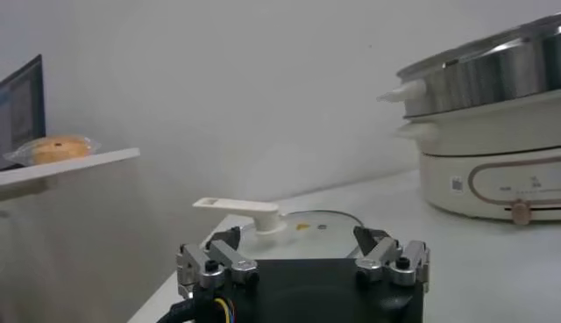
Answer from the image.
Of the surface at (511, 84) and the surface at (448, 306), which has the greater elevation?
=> The surface at (511, 84)
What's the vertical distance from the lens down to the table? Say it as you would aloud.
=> Eighteen centimetres
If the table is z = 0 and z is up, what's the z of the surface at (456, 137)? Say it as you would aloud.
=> Twelve centimetres
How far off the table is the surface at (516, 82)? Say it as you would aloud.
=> Seventeen centimetres
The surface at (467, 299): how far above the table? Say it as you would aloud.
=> Zero centimetres
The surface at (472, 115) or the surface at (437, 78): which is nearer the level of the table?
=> The surface at (472, 115)
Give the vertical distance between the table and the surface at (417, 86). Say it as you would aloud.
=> Nineteen centimetres
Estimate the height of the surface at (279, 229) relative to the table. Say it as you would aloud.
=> Three centimetres
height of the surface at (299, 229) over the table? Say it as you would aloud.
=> Two centimetres
